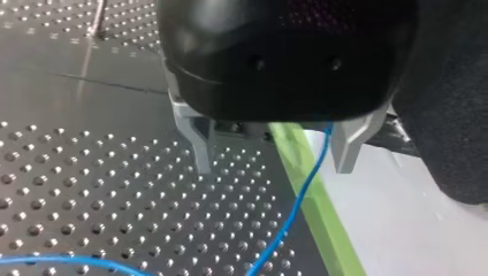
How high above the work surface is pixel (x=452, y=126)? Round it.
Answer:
0.06 m.
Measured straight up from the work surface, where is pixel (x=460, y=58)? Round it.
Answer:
0.14 m.
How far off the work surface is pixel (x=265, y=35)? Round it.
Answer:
0.22 m.
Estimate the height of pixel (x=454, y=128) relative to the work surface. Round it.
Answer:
0.07 m.
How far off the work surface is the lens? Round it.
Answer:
0.25 m.
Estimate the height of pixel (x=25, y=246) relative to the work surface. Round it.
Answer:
0.00 m.
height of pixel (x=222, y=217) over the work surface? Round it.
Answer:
0.00 m.
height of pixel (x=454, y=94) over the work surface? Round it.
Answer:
0.10 m.
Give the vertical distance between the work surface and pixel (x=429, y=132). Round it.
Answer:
0.03 m.
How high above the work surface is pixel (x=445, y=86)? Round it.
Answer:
0.09 m.
